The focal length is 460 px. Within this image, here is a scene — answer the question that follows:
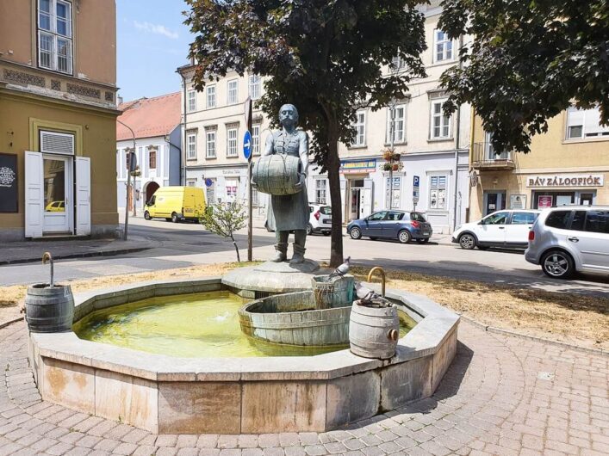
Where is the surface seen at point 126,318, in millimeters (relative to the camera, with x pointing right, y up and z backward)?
(-2127, -1084, -5504)

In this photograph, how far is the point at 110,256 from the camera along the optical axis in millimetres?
13562

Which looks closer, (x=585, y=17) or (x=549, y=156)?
(x=585, y=17)

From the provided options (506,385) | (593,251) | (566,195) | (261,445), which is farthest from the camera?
(566,195)

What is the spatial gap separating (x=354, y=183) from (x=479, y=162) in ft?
28.9

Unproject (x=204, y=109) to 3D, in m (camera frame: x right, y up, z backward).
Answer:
(-8.59, 10.18, -39.66)

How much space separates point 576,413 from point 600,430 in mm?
278

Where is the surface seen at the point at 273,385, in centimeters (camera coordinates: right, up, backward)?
(-21, -105, -309)

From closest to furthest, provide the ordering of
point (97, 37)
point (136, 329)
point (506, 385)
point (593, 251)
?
point (506, 385) < point (136, 329) < point (593, 251) < point (97, 37)

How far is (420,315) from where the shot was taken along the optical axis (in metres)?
5.35

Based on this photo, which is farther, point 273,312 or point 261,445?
point 273,312

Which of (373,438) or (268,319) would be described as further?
(268,319)

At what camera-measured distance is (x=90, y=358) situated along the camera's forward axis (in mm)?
3232

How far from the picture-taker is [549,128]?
22.0m

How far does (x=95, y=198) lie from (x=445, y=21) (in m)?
13.6

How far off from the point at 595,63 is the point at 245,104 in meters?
6.97

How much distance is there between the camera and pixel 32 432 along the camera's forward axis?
304 cm

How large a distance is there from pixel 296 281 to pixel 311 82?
5472mm

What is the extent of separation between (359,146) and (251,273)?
2446 cm

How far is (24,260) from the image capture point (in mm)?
11727

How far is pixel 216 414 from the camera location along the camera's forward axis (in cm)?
306

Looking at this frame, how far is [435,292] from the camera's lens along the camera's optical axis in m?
8.14

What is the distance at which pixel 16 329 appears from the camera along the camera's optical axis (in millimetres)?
5410
